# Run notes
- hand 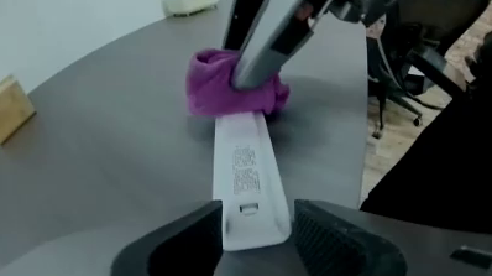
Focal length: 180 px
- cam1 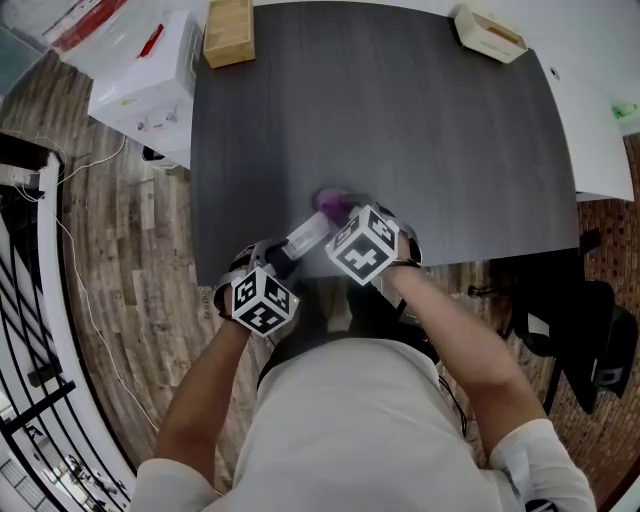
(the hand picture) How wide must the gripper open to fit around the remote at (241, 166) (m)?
Probably around 0.045 metres.
